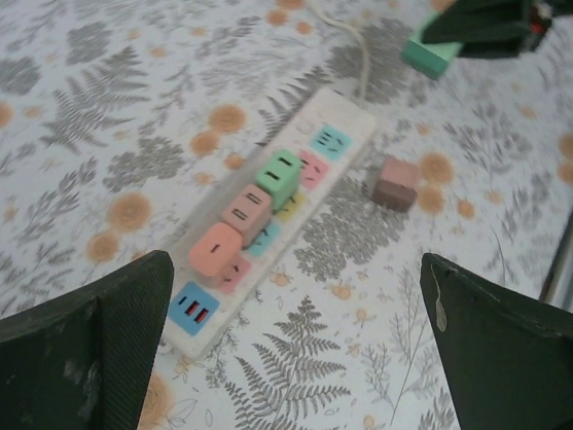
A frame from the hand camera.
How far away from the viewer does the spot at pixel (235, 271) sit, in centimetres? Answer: Looking through the camera, the spot at pixel (235, 271) is about 34.9cm away.
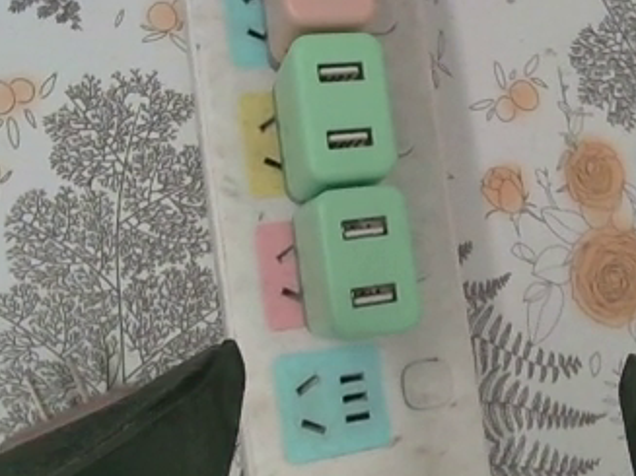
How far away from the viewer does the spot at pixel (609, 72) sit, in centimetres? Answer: Looking through the camera, the spot at pixel (609, 72) is about 30.2cm away.
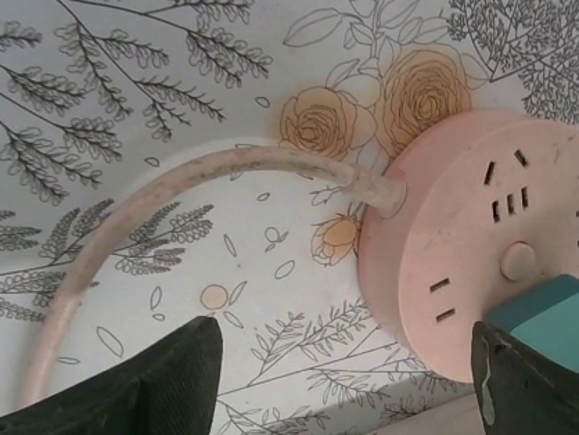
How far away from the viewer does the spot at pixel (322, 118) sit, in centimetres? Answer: Looking through the camera, the spot at pixel (322, 118) is about 18.0cm away.
